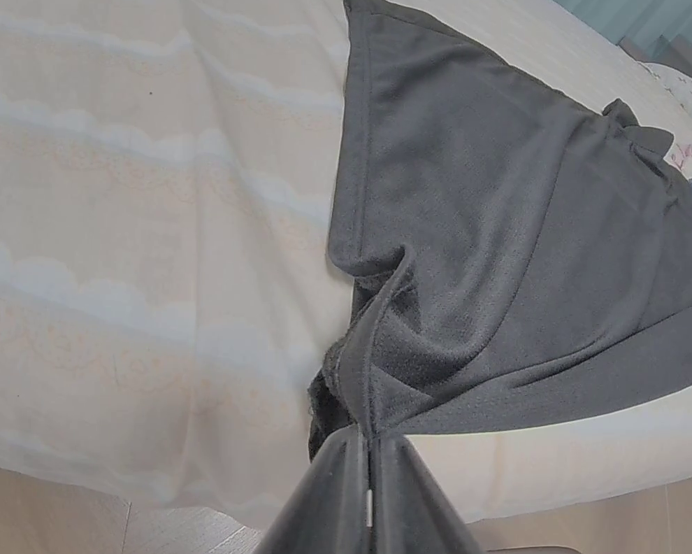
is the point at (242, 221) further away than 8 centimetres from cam Yep.
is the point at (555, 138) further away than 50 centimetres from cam Nope.
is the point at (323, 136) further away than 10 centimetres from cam Yep.
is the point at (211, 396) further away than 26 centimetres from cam Nope.
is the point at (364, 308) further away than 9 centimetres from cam Yep.
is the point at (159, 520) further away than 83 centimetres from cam Nope.
